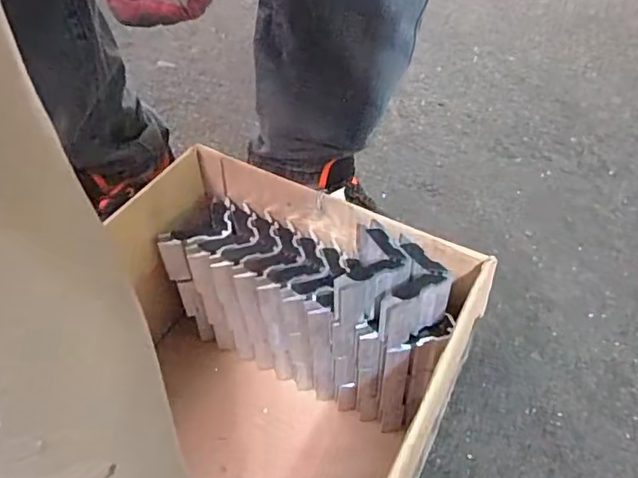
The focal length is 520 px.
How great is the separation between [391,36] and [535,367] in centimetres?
37.4

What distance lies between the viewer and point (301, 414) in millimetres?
508

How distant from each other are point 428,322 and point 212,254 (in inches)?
7.71

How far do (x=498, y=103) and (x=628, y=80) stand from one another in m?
0.314

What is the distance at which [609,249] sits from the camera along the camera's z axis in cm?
68.3

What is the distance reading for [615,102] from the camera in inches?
37.94

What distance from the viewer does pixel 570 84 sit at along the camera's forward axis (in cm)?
99.9

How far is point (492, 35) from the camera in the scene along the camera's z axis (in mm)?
1140

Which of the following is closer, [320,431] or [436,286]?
[436,286]

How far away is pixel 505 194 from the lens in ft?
2.496

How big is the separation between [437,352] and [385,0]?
0.297 metres

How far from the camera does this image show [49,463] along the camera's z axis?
208 mm

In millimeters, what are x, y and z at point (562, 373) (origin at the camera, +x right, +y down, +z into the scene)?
(269, 149, 547)

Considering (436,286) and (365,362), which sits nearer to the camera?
(436,286)

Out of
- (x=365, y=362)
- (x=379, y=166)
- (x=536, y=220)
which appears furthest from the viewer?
(x=379, y=166)

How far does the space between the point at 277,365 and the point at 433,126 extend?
537 mm

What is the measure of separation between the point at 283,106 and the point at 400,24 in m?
0.134

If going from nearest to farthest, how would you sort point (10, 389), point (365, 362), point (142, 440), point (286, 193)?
point (10, 389) → point (142, 440) → point (365, 362) → point (286, 193)

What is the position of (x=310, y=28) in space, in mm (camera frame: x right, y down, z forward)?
(-5, -186, 481)

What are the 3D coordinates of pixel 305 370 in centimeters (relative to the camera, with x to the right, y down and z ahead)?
(-1.1, 12.5, 49.5)

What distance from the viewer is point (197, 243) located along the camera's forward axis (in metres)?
0.469

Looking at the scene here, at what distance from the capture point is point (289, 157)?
578mm
